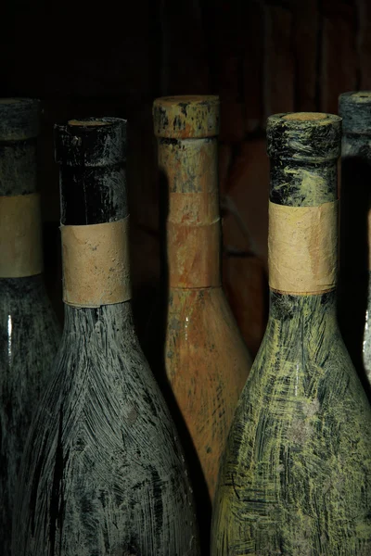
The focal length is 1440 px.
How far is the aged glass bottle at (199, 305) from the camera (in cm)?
66.9
